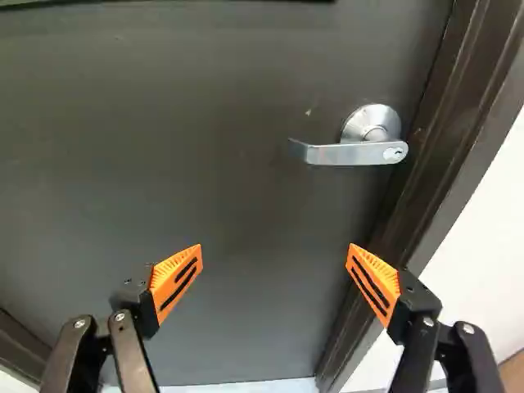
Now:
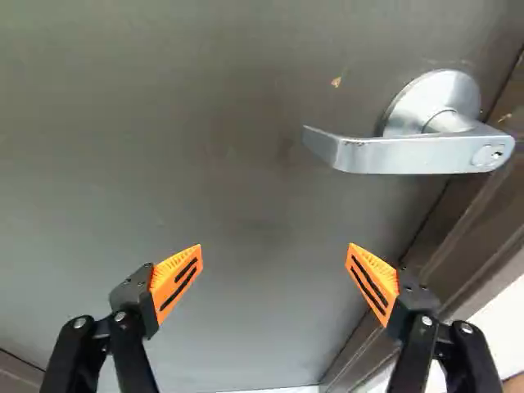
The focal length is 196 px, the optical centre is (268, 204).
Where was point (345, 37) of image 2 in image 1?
[312, 84]
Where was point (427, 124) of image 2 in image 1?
[365, 136]
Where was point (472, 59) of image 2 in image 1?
[392, 98]
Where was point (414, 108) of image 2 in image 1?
[357, 126]
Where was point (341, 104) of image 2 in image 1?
[312, 123]
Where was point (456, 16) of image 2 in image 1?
[379, 71]
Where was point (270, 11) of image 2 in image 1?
[267, 69]
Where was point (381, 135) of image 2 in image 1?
[339, 142]
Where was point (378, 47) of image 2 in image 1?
[332, 89]
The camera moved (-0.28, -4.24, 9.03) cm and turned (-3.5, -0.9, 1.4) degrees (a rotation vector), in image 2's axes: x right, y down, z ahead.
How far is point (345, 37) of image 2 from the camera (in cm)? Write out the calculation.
Same point in image 1: (312, 84)
Lens distortion: small
Corrected for the turn = (312, 84) rotated by (3.5, 0.9, -1.4) degrees = (314, 65)
Shift in x = 314 − 345 = -31 px
Pixels from centre = 314 − 268 = 46 px
Depth = (focal length × move right − pixels from centre × move ahead) ÷ shift = (196 × (-0.28) − 46 × 9.03) ÷ (-31) = (-54.88 − 415.38) ÷ (-31) = -470.26 ÷ (-31) = 15.2 cm
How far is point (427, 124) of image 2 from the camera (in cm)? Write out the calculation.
Same point in image 1: (365, 136)
Lens distortion: small
Corrected for the turn = (365, 136) rotated by (3.5, 0.9, -1.4) degrees = (369, 119)
Shift in x = 369 − 427 = -58 px
Pixels from centre = 369 − 268 = 101 px
Depth = (focal length × move right − pixels from centre × move ahead) ÷ shift = (196 × (-0.28) − 101 × 9.03) ÷ (-58) = (-54.88 − 912.03) ÷ (-58) = -966.91 ÷ (-58) = 16.7 cm
